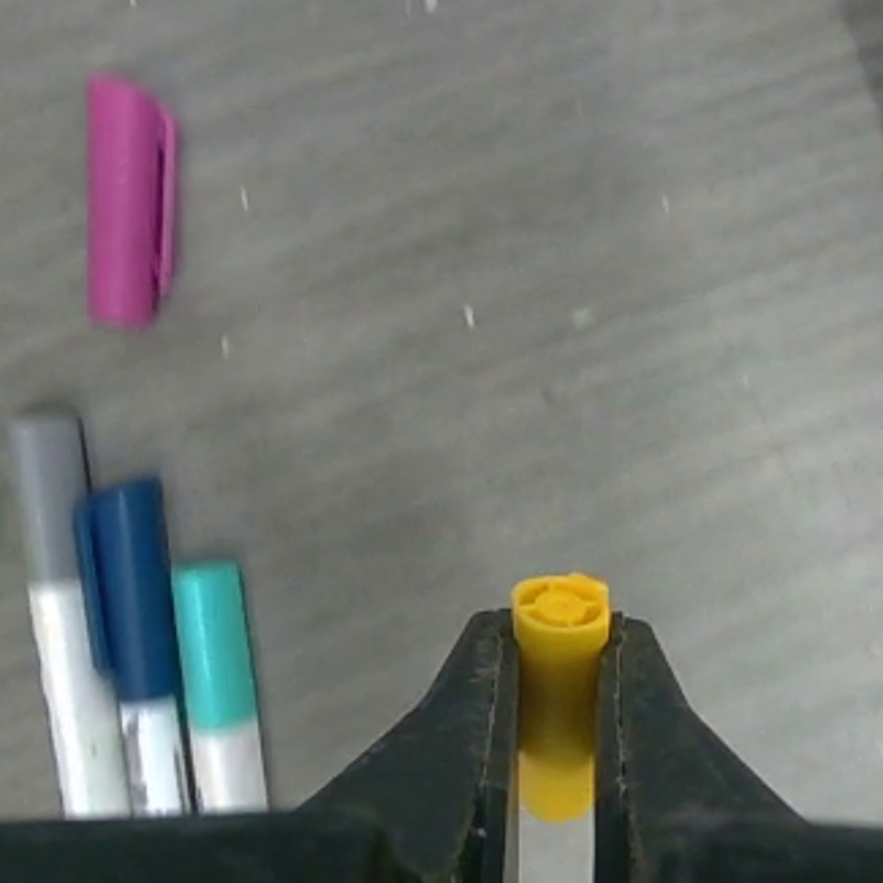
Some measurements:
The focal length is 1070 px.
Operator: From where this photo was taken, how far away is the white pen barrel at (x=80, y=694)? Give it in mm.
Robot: I'd estimate 193 millimetres.
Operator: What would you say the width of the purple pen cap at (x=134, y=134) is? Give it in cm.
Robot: Just about 1.4 centimetres.
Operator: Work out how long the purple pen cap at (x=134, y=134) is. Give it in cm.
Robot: Around 4.1 centimetres, longest side.
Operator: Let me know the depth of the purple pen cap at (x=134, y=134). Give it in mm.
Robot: Around 183 millimetres.
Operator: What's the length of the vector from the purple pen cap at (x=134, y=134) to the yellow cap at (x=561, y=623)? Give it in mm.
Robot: About 121 millimetres.
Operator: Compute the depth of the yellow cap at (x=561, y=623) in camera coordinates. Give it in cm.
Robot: Approximately 13.0 centimetres.
